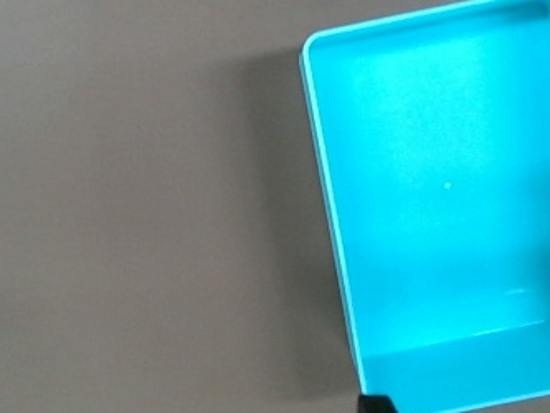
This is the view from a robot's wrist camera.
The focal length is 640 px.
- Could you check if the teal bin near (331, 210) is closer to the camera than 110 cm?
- Yes
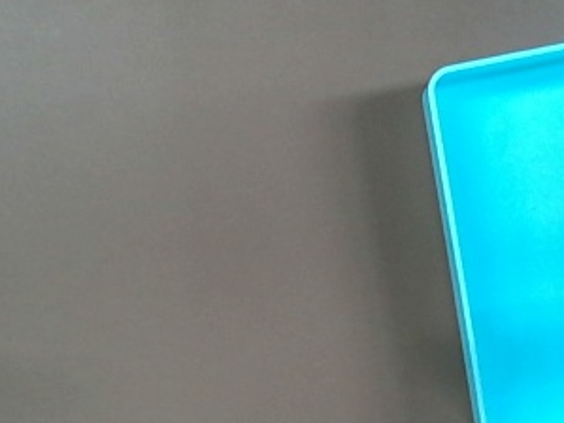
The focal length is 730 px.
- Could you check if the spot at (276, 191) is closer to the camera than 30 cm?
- No
